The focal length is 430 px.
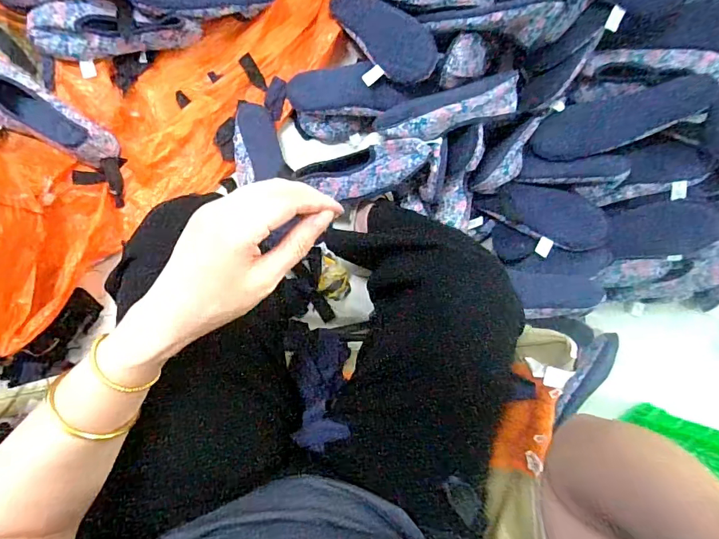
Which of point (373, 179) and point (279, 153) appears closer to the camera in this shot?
point (373, 179)

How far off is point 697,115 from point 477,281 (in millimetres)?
547

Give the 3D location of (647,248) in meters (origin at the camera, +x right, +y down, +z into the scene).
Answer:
(0.505, -0.036, 0.770)

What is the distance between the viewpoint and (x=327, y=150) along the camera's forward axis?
842 mm

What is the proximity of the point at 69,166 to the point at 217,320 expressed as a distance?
65.6 cm

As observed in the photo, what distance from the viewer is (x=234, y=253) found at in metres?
0.249

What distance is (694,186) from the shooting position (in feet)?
2.525

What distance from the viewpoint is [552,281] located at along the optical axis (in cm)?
77.3

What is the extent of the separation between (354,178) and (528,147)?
38.4cm

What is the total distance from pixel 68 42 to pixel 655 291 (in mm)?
1116

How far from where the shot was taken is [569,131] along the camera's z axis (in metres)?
0.827

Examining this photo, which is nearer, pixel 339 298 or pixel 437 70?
pixel 437 70

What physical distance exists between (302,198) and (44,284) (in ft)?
2.099

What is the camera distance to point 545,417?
458 mm

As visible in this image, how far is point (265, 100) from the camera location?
0.811 metres

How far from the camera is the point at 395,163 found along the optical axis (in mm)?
673

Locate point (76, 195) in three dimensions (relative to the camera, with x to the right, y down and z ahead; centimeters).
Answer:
(-47.8, -12.4, 71.5)

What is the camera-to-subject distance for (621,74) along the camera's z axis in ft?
2.679

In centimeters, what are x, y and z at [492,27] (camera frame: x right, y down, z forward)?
(21.5, -39.6, 71.0)

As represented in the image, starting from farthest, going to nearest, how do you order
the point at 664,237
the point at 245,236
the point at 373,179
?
the point at 664,237
the point at 373,179
the point at 245,236

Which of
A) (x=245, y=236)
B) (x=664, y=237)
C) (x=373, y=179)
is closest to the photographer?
(x=245, y=236)

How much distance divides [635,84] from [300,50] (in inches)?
24.58

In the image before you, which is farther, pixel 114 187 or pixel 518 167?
pixel 518 167
